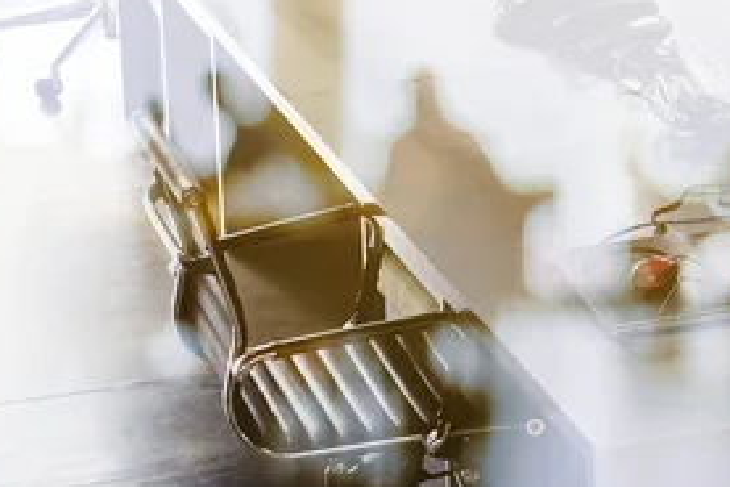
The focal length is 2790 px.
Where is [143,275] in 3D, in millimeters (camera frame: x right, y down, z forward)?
(-467, 67, 5909)

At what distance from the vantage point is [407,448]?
404 cm

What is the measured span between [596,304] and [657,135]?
67cm

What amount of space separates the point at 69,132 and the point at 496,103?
242 centimetres

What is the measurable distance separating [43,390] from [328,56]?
41.1 inches

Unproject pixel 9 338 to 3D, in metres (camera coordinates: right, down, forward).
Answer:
(-0.72, 0.19, 5.64)

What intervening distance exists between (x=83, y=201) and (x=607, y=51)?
6.61 ft

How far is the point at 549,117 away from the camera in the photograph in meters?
4.40

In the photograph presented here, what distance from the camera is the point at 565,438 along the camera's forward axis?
3451mm

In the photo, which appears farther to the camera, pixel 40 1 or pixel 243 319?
pixel 40 1

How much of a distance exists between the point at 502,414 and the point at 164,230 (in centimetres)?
61

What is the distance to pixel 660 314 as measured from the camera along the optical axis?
364cm

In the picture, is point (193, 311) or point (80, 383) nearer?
point (193, 311)

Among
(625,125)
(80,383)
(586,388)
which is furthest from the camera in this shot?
(80,383)

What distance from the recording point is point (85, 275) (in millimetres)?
5929

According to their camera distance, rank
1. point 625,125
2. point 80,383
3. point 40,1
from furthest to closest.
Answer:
point 40,1, point 80,383, point 625,125

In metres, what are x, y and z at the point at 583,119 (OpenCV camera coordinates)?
(0.34, -0.20, 4.38)

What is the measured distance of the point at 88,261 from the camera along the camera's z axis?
5.99 m

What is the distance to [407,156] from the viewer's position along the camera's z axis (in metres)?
4.33

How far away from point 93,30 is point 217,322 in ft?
10.7

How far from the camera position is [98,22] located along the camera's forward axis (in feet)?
23.9

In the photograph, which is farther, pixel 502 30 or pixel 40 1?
pixel 40 1

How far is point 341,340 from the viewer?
4.03 m
